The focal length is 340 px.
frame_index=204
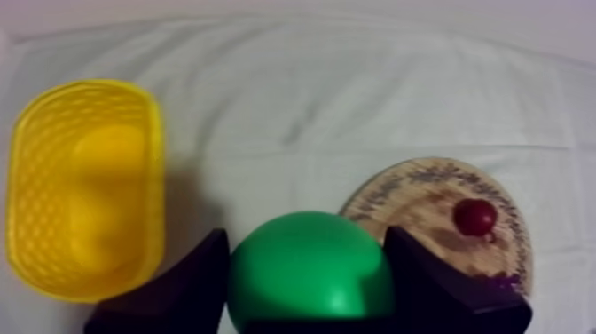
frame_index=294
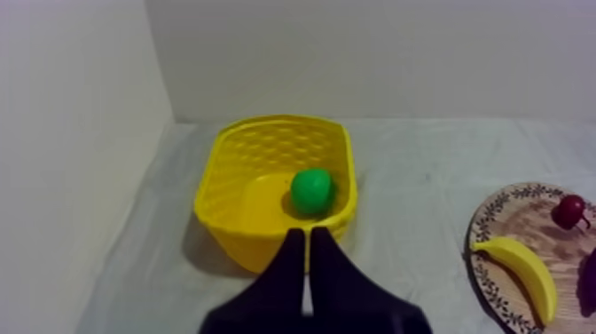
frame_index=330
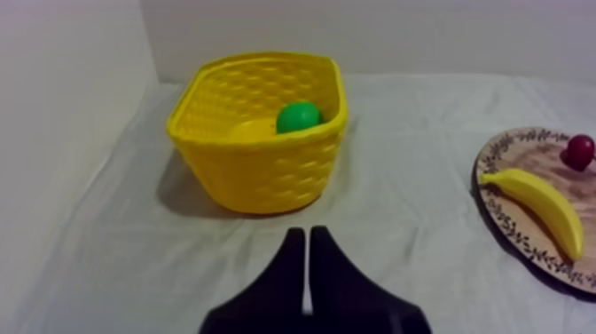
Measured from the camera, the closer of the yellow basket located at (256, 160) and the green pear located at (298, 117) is the yellow basket.
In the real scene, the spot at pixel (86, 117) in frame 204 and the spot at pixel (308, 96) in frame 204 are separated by 298 millimeters, point to point.
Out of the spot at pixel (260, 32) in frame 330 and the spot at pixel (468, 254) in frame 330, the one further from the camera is the spot at pixel (260, 32) in frame 330.
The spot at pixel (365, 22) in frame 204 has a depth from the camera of 491 millimeters.
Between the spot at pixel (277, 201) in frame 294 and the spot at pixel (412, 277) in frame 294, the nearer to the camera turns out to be the spot at pixel (412, 277) in frame 294.
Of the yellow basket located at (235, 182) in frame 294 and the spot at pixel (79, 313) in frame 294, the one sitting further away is the yellow basket located at (235, 182) in frame 294.
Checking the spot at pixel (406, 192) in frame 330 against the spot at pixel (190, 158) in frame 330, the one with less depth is the spot at pixel (190, 158) in frame 330.
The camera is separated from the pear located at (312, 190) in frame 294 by 482 millimeters.
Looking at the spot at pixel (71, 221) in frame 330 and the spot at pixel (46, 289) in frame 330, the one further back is the spot at pixel (71, 221) in frame 330.
